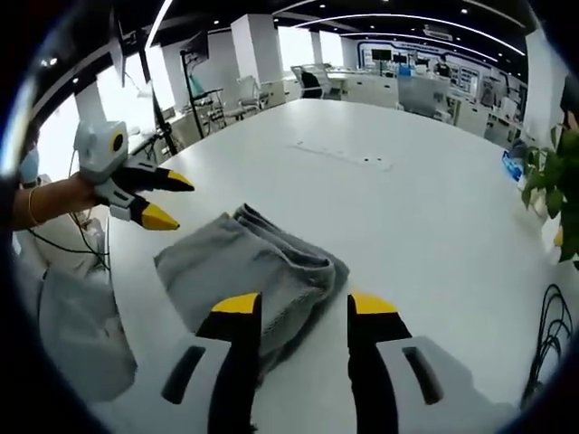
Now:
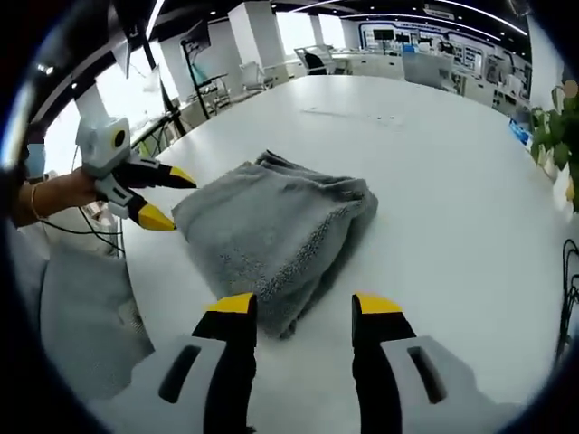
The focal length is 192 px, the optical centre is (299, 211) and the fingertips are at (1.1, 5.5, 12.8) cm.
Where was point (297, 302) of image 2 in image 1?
[263, 366]
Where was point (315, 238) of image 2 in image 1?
[278, 320]
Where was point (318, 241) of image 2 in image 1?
[281, 322]
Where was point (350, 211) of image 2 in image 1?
[313, 297]
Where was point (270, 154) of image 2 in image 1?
[247, 209]
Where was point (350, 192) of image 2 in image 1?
[315, 276]
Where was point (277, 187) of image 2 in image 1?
[250, 253]
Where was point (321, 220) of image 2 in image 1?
[285, 303]
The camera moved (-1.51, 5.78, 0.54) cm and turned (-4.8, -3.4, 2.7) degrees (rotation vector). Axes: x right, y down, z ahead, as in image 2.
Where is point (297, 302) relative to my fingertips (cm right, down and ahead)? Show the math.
Same point in image 1: (263, 366)
Lens distortion: too large to triangulate
Estimated depth ≈ 13.8 cm
Right of the camera ≈ -0.2 cm
Down from the camera ≈ 7.1 cm
Offset = (right, down, depth) − fingertips = (-0.2, 7.1, 13.8) − (1.1, 5.5, 12.8) = (-1.3, 1.6, 1.0) cm
Between the fingers? maybe
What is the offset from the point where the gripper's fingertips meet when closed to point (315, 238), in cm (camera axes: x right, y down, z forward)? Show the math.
Same point in image 1: (278, 320)
Lens distortion: too large to triangulate
Estimated depth ≈ 13.9 cm
Right of the camera = (x − centre x) × depth / focal length = (315 − 299) × 13.9 / 192 = 1.2 cm
Down from the camera = (y − centre y) × depth / focal length = (238 − 211) × 13.9 / 192 = 2.0 cm
Offset = (right, down, depth) − fingertips = (1.2, 2.0, 13.9) − (1.1, 5.5, 12.8) = (0.1, -3.5, 1.1) cm
Between the fingers? no
